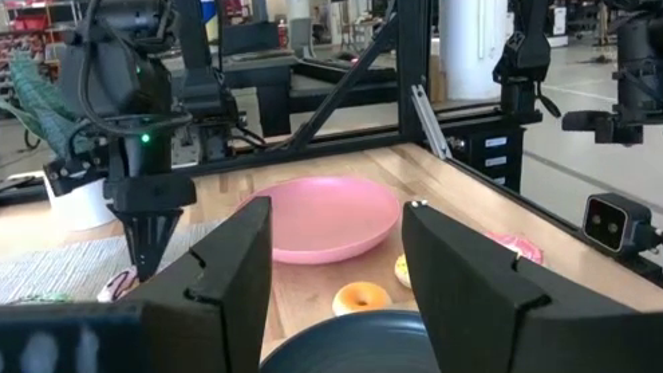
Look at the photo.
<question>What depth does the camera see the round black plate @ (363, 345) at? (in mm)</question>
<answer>300 millimetres</answer>
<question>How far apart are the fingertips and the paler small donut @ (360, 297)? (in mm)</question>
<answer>282 millimetres</answer>
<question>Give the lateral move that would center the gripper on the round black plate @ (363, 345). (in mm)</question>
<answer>Right: 31 millimetres</answer>
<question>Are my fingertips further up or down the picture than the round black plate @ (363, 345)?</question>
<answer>Up</answer>
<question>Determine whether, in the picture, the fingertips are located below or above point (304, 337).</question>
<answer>Above</answer>
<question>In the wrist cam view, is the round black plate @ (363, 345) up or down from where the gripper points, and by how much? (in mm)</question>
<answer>Down: 180 millimetres</answer>
